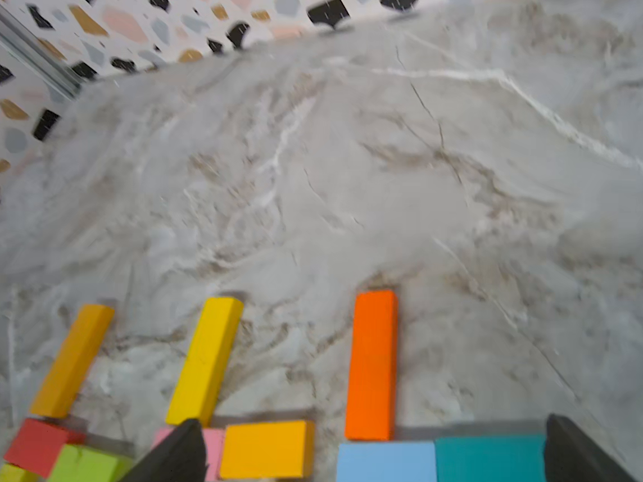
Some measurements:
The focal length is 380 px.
Input: depth from camera for the orange bar at (371, 387)
[centimeters]
Output: 24.3
Input: In the wrist cam, what up/down offset separates the end effector's pointing axis from the light blue block at (386, 473) (centimeters)?
Output: 12.9 down
Input: Tell me the along-axis distance from the gripper's tips to the light blue block at (386, 473). [centimeters]
Output: 7.1
Input: Lateral offset, tool tip to the orange bar at (371, 387) (centimeters)?
Output: 0.5 left
